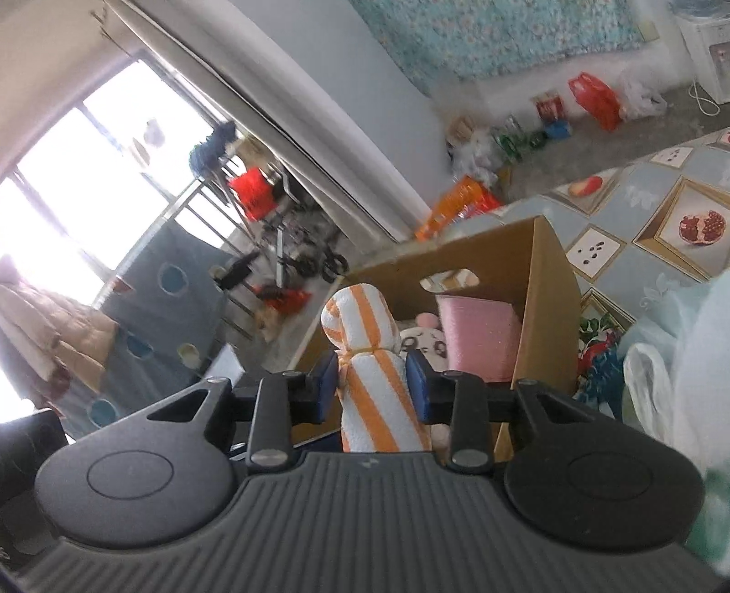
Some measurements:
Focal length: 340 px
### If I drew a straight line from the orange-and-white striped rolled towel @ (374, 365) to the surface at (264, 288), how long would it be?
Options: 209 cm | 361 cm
209 cm

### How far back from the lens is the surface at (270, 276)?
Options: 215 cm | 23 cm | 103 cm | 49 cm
215 cm

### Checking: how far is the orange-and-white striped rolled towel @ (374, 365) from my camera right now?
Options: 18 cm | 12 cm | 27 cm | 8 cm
12 cm

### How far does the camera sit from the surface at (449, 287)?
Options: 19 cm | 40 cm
40 cm

